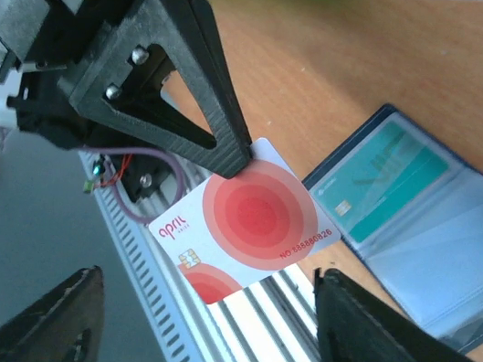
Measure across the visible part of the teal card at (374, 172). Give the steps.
True size ≈ 5.7 cm
Edges: (354, 150), (403, 206)
Size in the image = √((403 - 354)² + (206 - 150)²) = 74 px
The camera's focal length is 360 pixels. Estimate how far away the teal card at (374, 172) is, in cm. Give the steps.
Depth = focal length × true size / size in the image = 360 × 5.7 / 74 = 27.7 cm
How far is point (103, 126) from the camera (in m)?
0.41
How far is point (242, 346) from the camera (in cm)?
31.4
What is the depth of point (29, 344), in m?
0.06
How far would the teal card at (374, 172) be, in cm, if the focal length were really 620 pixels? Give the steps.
Depth = focal length × true size / size in the image = 620 × 5.7 / 74 = 47.8 cm
